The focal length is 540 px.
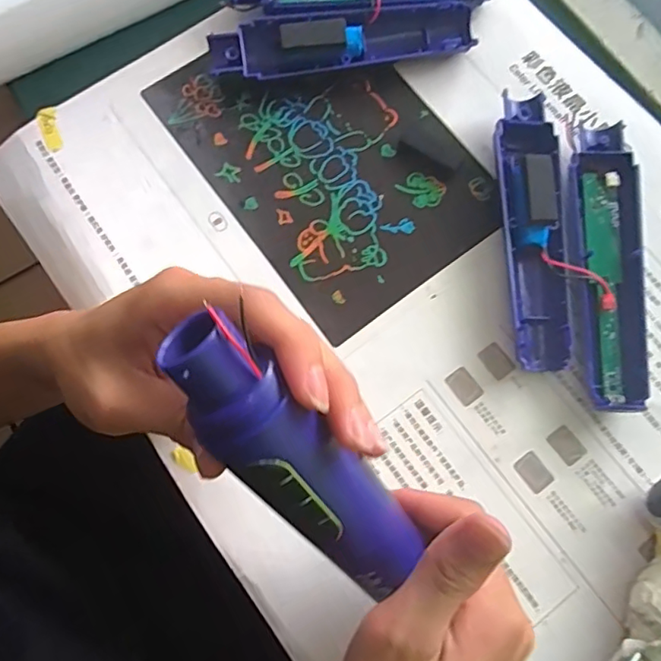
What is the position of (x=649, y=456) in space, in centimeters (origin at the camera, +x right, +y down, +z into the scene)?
(17.8, 7.0, 30.4)

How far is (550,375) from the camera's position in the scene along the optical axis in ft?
1.027

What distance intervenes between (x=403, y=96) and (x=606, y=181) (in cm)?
13.6

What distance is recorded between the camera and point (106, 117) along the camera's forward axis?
35.0 cm

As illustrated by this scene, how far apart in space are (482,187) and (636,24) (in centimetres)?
17.0

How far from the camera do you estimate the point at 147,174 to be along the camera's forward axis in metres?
0.342

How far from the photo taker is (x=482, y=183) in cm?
34.2

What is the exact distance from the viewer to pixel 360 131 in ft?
1.145

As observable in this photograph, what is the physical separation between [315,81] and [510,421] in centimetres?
24.5

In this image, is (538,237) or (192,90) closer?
(538,237)

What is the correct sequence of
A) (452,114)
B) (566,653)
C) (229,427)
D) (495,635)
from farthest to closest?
(452,114), (566,653), (495,635), (229,427)

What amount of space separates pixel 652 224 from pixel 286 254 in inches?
8.88

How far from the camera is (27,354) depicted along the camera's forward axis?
9.49 inches

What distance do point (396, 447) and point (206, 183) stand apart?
19.8 centimetres

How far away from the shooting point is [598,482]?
300mm

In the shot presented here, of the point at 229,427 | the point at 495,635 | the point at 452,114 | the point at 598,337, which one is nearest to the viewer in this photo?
the point at 229,427

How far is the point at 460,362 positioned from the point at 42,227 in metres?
0.267

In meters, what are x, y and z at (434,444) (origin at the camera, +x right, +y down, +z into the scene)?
(0.058, 0.063, 0.304)

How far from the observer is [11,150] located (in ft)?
1.127

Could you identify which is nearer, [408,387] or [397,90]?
[408,387]

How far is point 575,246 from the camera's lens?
1.032ft

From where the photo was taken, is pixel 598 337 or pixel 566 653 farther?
pixel 598 337

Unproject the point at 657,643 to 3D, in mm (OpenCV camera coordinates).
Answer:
(152, 146, 254)
